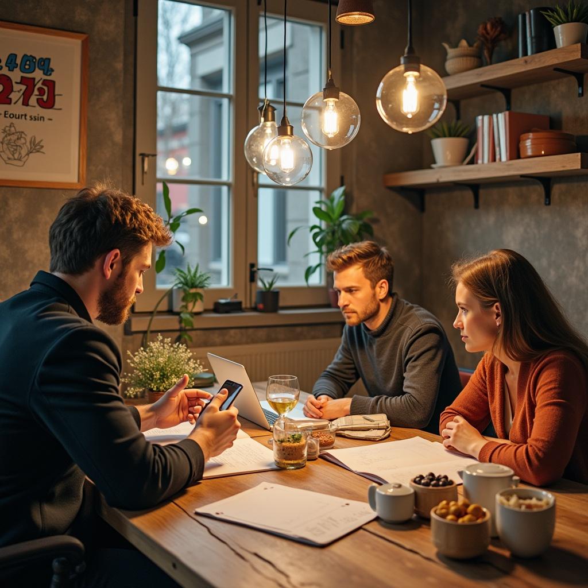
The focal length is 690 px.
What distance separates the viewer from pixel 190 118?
3.91m

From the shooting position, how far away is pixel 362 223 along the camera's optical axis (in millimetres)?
4082

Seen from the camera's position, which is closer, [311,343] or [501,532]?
[501,532]

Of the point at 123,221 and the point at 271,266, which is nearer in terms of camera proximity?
the point at 123,221

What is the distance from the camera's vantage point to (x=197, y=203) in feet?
13.1

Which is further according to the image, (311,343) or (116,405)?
(311,343)

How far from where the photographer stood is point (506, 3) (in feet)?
12.9

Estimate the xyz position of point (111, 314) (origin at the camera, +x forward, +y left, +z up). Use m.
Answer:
(1.73, 0.46, -0.05)

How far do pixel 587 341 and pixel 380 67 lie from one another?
2115 mm

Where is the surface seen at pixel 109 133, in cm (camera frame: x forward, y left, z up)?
(336, 89, 78)

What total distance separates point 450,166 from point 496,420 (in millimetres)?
2368

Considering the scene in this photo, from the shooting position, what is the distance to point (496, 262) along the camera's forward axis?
6.21ft

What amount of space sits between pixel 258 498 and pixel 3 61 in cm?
251

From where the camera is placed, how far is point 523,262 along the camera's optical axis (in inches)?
74.2

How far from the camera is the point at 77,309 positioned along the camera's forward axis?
1.64m

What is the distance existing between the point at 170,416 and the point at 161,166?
2092mm

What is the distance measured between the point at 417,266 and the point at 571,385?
2.92 m

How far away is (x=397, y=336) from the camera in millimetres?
2598

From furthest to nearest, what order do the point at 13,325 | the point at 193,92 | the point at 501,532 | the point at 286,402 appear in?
the point at 193,92
the point at 286,402
the point at 13,325
the point at 501,532

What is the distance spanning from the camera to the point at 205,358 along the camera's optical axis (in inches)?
149

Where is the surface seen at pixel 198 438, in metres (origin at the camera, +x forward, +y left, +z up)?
(1.66, 0.23, -0.34)

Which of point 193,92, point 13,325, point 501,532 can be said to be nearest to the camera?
point 501,532

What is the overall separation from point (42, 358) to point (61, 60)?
224cm
